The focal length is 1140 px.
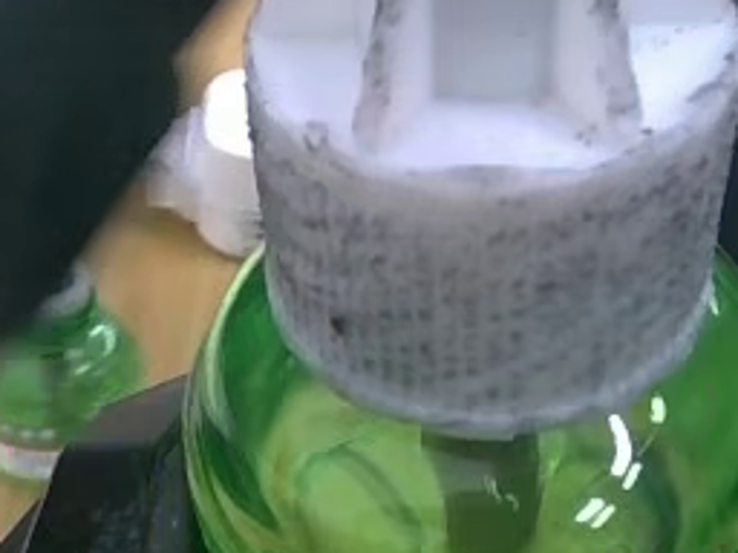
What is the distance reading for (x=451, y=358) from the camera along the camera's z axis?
59mm

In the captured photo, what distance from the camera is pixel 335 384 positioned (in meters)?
0.065

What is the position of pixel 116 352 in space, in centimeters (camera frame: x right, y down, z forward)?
(-6.6, 2.0, 30.0)

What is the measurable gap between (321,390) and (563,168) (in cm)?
2.1

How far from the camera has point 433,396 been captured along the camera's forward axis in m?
0.061

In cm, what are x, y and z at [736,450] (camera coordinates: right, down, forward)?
(2.3, 1.1, 7.0)

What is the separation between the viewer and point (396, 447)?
0.065 meters

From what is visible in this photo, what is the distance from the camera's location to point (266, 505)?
70mm

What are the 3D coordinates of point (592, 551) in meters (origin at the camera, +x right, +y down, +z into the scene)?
(0.013, 0.016, 0.066)

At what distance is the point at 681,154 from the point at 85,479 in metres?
0.042

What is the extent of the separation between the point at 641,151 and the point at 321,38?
0.016 meters

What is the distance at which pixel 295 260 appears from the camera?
0.201ft

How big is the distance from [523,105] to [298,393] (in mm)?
23

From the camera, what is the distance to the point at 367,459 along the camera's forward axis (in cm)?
6.6

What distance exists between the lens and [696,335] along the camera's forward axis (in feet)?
0.222

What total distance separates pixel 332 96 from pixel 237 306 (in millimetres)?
23

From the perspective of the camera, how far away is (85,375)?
0.291 meters

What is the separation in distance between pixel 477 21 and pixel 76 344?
0.249 metres
